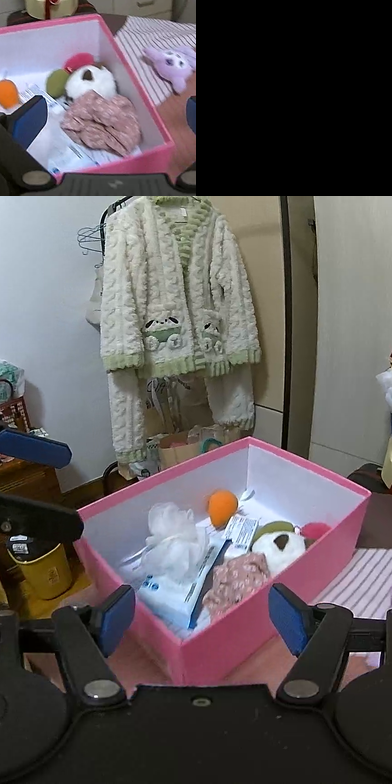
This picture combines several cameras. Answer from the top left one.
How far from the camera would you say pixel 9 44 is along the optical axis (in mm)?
448

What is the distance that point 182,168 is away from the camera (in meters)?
0.357

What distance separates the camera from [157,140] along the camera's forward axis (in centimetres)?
29.4

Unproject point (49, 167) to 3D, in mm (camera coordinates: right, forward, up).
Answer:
(-61, 334, -90)

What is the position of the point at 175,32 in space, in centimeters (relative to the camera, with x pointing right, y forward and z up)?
(19.3, 63.7, 15.9)

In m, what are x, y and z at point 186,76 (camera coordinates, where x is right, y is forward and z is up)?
(0.156, 0.462, 0.035)

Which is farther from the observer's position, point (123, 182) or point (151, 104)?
point (151, 104)

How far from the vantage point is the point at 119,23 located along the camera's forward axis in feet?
2.143

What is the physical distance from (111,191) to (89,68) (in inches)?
13.85

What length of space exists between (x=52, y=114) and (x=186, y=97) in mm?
228

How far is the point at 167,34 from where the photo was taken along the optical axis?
2.029 ft

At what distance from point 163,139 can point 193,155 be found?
0.123 meters

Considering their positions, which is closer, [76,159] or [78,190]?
[78,190]

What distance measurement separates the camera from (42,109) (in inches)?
5.68

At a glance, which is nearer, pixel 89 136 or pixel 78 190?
pixel 78 190

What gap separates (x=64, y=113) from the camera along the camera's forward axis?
41.9 cm

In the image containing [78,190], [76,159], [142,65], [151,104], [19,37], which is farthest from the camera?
[142,65]

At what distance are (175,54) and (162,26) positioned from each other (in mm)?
203

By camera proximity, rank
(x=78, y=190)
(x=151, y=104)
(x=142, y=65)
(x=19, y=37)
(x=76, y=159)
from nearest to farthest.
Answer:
(x=78, y=190), (x=151, y=104), (x=76, y=159), (x=19, y=37), (x=142, y=65)

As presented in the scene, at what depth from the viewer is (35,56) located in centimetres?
47.6

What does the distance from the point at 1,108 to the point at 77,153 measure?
160mm

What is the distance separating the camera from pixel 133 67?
51.6 cm

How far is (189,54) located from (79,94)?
0.756ft
